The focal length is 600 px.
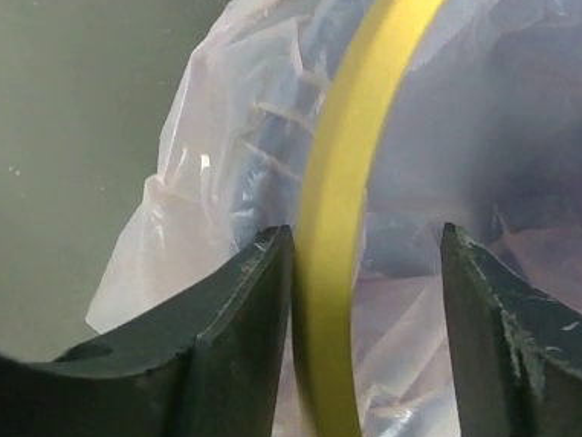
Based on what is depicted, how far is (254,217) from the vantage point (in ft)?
0.52

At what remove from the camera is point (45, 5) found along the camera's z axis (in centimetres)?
39.2

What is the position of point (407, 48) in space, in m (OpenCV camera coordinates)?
(0.026, -0.038, 0.130)

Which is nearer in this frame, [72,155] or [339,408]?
[339,408]

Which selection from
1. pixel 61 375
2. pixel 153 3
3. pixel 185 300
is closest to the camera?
pixel 61 375

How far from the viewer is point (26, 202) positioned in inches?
16.19

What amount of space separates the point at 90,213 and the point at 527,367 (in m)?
0.38

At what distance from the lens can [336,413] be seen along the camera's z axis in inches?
5.34

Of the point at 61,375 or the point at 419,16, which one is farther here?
the point at 419,16

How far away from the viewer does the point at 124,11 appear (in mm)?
394

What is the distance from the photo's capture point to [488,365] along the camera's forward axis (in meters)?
0.09

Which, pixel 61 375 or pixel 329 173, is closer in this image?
pixel 61 375

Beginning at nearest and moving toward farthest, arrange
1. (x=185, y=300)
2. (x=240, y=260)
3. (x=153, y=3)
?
(x=185, y=300) → (x=240, y=260) → (x=153, y=3)

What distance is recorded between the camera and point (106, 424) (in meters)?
0.06

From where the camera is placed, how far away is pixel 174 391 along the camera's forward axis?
69mm

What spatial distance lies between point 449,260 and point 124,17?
33.2 centimetres

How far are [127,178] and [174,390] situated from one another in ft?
1.18

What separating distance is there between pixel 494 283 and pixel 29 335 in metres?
0.39

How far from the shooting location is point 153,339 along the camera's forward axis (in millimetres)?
84

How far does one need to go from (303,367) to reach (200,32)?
31.2 cm

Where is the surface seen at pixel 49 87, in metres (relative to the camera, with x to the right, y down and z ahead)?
(-0.156, -0.086, 0.400)

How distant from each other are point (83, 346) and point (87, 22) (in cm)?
36.0

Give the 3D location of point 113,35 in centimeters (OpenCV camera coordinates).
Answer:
(-11.6, -12.0, 39.7)
